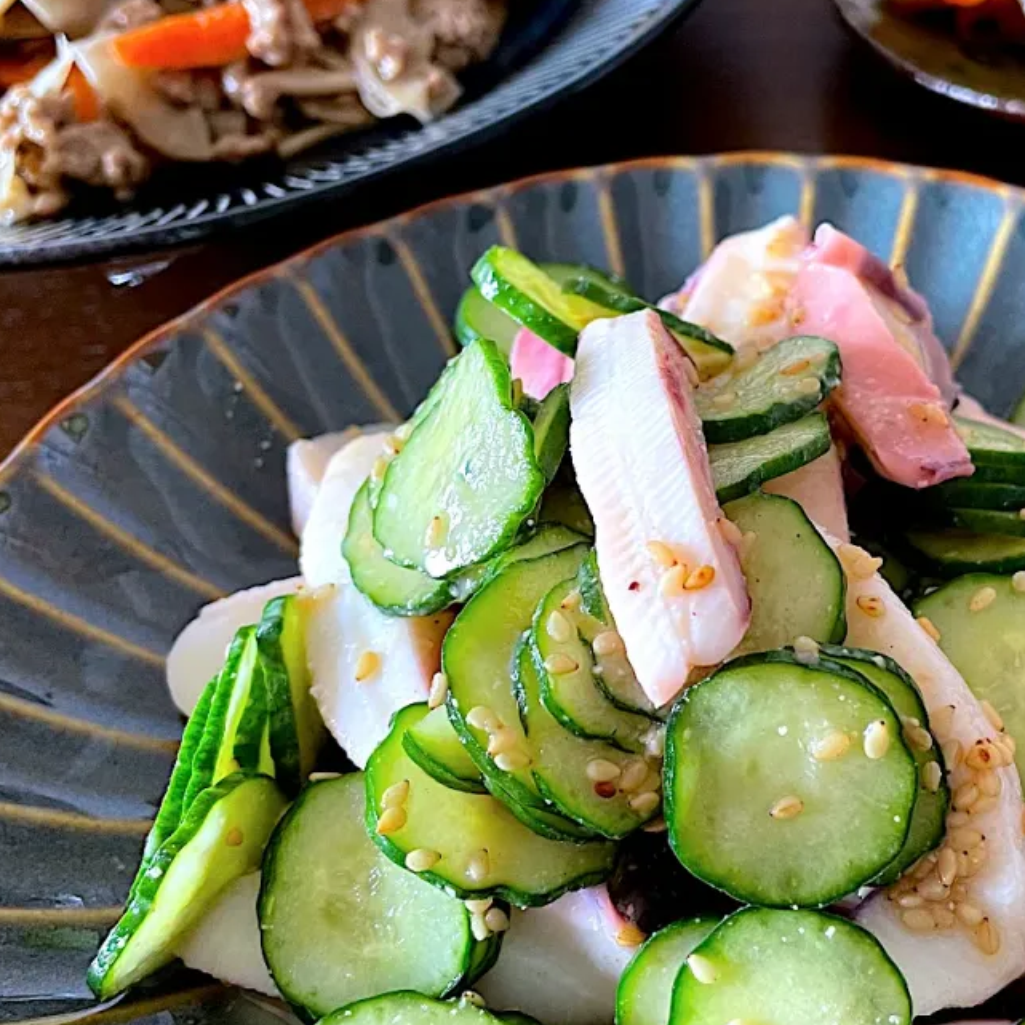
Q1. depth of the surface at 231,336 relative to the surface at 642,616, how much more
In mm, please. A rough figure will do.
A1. Seen from the camera, the surface at 231,336 lies further off than the surface at 642,616 by about 83 mm.

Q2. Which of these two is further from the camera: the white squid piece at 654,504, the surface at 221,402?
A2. Seen from the camera, of the white squid piece at 654,504 and the surface at 221,402 the further one is the surface at 221,402.

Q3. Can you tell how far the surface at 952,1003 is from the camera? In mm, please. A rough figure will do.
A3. The scene depth at the surface at 952,1003 is 205 mm.

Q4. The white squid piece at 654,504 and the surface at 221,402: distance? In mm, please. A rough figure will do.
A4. The distance separating the white squid piece at 654,504 and the surface at 221,402 is roughly 98 mm.

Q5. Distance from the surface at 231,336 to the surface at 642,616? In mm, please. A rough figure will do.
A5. From the surface at 642,616 to the surface at 231,336 it is 110 mm.

